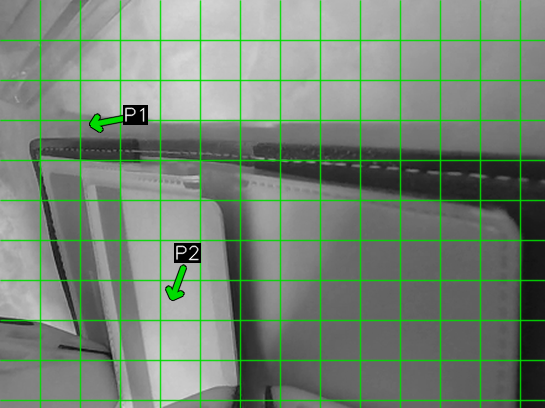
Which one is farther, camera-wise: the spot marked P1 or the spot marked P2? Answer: That would be the spot marked P1.
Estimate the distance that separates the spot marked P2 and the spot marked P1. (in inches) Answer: That's roughly 2.7 inches.
